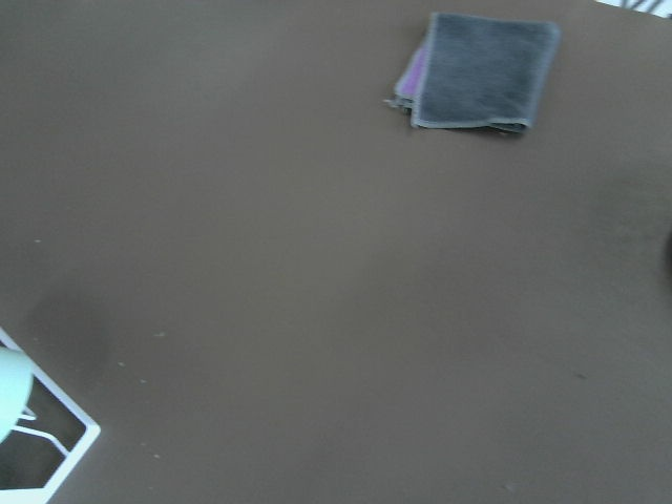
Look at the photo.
Operator: I'm wondering how far pixel column 638, row 273 is from pixel column 101, row 42. In inches, please.
Robot: approx. 25.1 inches
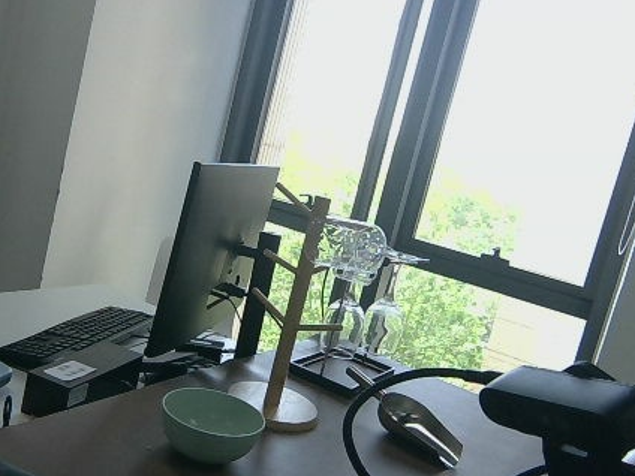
Operator: I'm wondering how far pixel column 250, row 107 is from pixel column 60, row 2. In inches, please.
Robot: approx. 43.5 inches
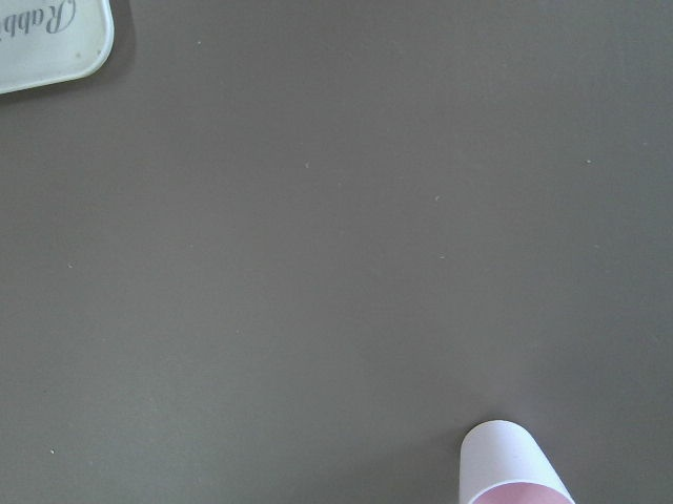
Operator: I'm wondering how far pixel column 617, row 344 is from pixel column 354, row 393. In inches, please.
Robot: approx. 7.7 inches
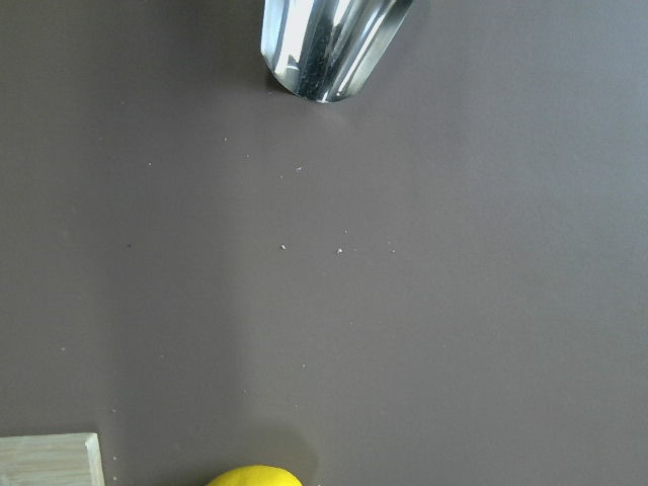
Operator: I'm wondering how far pixel column 500, row 141 is from pixel column 70, row 255. In inches, please.
Robot: approx. 12.2 inches
